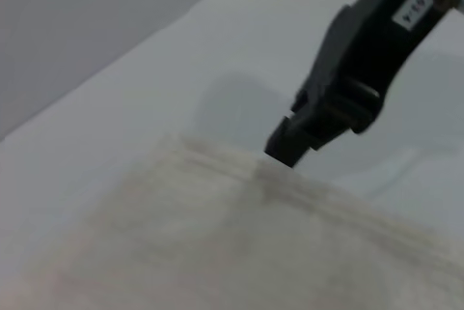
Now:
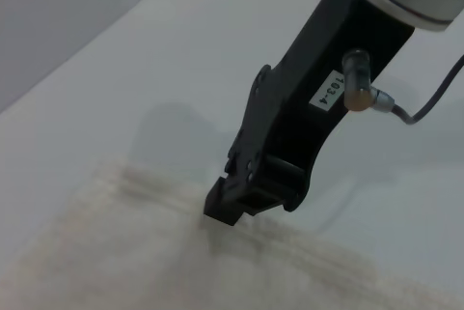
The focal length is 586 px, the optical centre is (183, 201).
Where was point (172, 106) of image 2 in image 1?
[232, 82]
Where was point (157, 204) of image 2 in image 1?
[216, 171]
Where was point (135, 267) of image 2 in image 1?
[193, 229]
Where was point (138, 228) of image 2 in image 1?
[196, 193]
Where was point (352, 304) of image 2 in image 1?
[423, 273]
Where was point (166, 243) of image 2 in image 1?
[225, 208]
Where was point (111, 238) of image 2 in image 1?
[168, 201]
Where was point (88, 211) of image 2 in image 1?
[145, 175]
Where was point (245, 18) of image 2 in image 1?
[307, 4]
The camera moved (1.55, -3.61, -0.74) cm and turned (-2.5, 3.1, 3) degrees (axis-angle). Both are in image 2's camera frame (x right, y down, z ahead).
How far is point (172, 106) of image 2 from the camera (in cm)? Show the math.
Same point in image 1: (232, 82)
Lens distortion: small
Without the rotation = (232, 82) rotated by (2.5, -3.1, -3) degrees = (194, 54)
Shift in y = 54 − 106 = -52 px
Pixels from centre = 54 − 201 = -147 px
Depth = (focal length × move down − pixels from centre × move ahead) / shift = (586 × (-3.61) − (-147) × (-0.74)) / (-52) = (-2115.46 − 108.78) / (-52) = -2224.24 / (-52) = 42.8 cm
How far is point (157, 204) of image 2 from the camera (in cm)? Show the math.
Same point in image 1: (216, 171)
Lens distortion: small
Without the rotation = (216, 171) rotated by (2.5, -3.1, -3) degrees = (182, 144)
Shift in y = 144 − 204 = -60 px
Pixels from centre = 144 − 201 = -57 px
Depth = (focal length × move down − pixels from centre × move ahead) / shift = (586 × (-3.61) − (-57) × (-0.74)) / (-60) = (-2115.46 − 42.18) / (-60) = -2157.64 / (-60) = 36.0 cm
